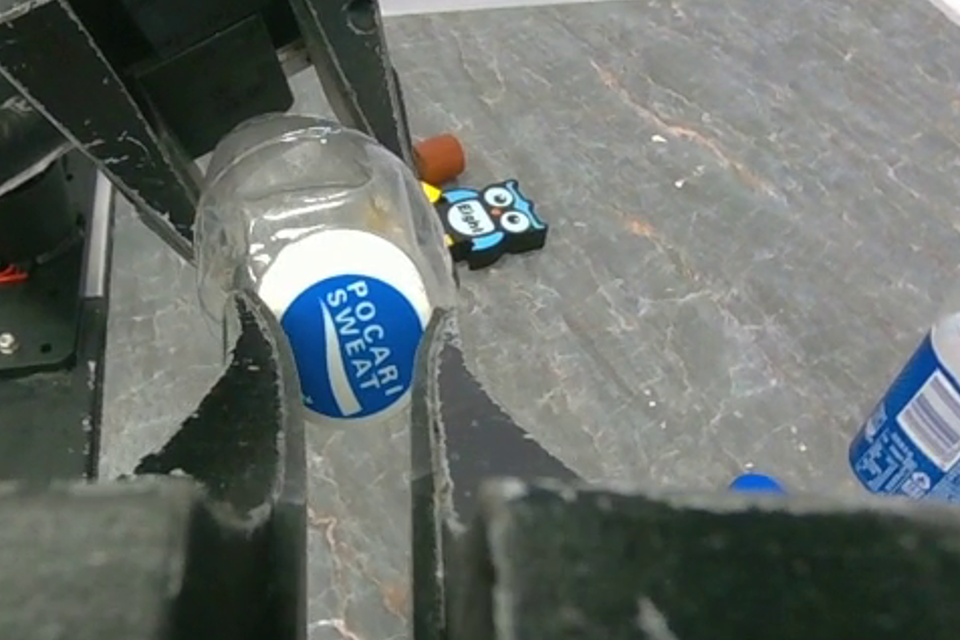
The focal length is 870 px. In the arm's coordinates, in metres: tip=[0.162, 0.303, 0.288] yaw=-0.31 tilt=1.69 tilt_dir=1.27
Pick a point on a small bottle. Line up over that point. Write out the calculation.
Small bottle: pixel (366, 303)
Where the gripper would land: (367, 318)
Error right in the picture ≈ -0.001 m
Error up in the picture ≈ -0.010 m
Picture right, in the arm's axes = (cos(yaw), sin(yaw)) = (cos(-0.31), sin(-0.31)) = (0.952, -0.305)
Picture up, in the arm's axes = (-sin(yaw), cos(yaw)) = (0.305, 0.952)
Move = error right × picture right + error up × picture up = -0.001 × (0.952, -0.305) + (-0.010) × (0.305, 0.952) = (-0.004, -0.009) m
Target = tip + move = (0.162, 0.303) + (-0.004, -0.009) = (0.158, 0.294) m
Length of the move = √((-0.004)² + (-0.009)²) = 0.010 m
Lined up to begin with (within 0.02 m)? 0.010 < 0.02, so yes
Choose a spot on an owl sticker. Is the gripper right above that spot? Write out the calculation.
Owl sticker: pixel (491, 223)
Where the gripper would land: (367, 318)
Error right in the picture ≈ 0.078 m
Error up in the picture ≈ 0.288 m
Picture right, in the arm's axes = (cos(yaw), sin(yaw)) = (cos(-0.31), sin(-0.31)) = (0.952, -0.305)
Picture up, in the arm's axes = (-sin(yaw), cos(yaw)) = (0.305, 0.952)
Move = error right × picture right + error up × picture up = 0.078 × (0.952, -0.305) + 0.288 × (0.305, 0.952) = (0.162, 0.250) m
Target = tip + move = (0.162, 0.303) + (0.162, 0.250) = (0.324, 0.553) m
Length of the move = √(0.162² + 0.250²) = 0.298 m
Lined up (within 0.02 m)? 0.298 ≥ 0.02, so no
